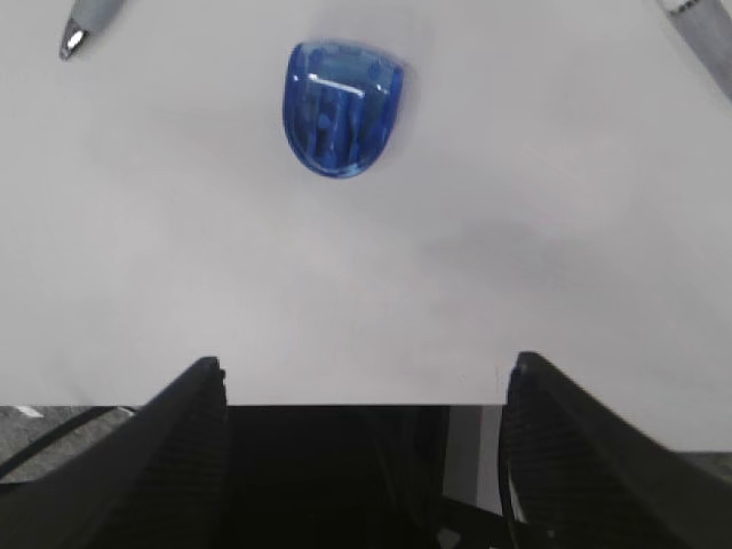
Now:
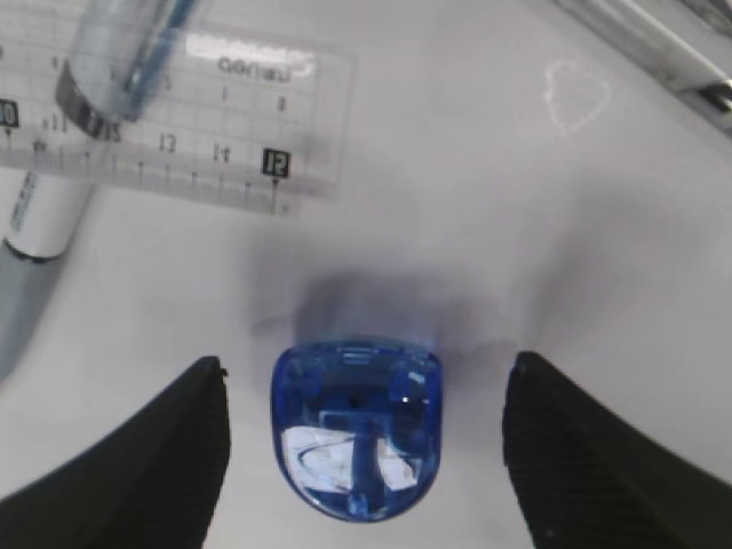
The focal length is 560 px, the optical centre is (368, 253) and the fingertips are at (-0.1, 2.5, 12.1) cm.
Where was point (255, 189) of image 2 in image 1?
out of view
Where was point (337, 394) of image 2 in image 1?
[332, 69]
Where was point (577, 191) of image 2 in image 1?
out of view
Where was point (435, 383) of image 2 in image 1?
[398, 80]
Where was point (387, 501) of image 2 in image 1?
[350, 161]
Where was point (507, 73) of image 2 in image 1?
out of view
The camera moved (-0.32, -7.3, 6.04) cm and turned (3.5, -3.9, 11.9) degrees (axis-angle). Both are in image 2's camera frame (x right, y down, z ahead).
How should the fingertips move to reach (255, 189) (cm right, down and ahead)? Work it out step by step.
Match in image 1: out of view, so can't triangulate
Depth by eye ≈ 10.5 cm
Right of the camera = (x − centre x) × depth ÷ focal length = (255 − 368) × 10.5 ÷ 560 = -2.1 cm
Down from the camera = (y − centre y) × depth ÷ focal length = (189 − 253) × 10.5 ÷ 560 = -1.2 cm
From the fingertips = (right, down, depth) − fingertips = (-2.1, -1.2, 10.5) − (-0.1, 2.5, 12.1) = (-2.0, -3.7, -1.6) cm
Between the fingers? no
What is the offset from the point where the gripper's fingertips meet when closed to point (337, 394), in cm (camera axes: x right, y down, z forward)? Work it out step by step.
Match in image 1: (332, 69)
Lens distortion: small
Corrected for the turn = (332, 69) rotated by (-3.5, 3.9, -11.9) degrees = (337, 114)
Shift in y = 114 − 394 = -280 px
Pixels from centre = 114 − 253 = -139 px
Depth = (focal length × move down − pixels from centre × move ahead) ÷ shift = (560 × (-7.3) − (-139) × 6.04) ÷ (-280) = (-4088 − (-839.56)) ÷ (-280) = -3248.44 ÷ (-280) = 11.6 cm
Right of the camera = (x − centre x) × depth ÷ focal length = (337 − 368) × 11.6 ÷ 560 = -0.6 cm
Down from the camera = (y − centre y) × depth ÷ focal length = (394 − 253) × 11.6 ÷ 560 = 2.9 cm
From the fingertips = (right, down, depth) − fingertips = (-0.6, 2.9, 11.6) − (-0.1, 2.5, 12.1) = (-0.5, 0.4, -0.5) cm
Between the fingers? yes
